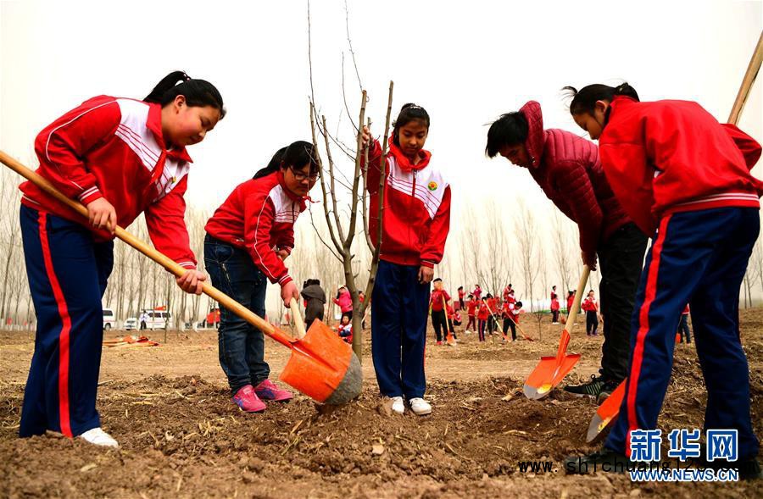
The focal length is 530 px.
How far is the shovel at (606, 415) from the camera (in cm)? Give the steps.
Edge pixels: (626, 380), (586, 442)
Physical size ≈ 33.4 cm
Size in pixels = √((626 - 586)² + (442 - 380)²) = 74 px
Distance = focal length × physical size / size in pixels = 530 × 33.4 / 74 = 239.2 cm
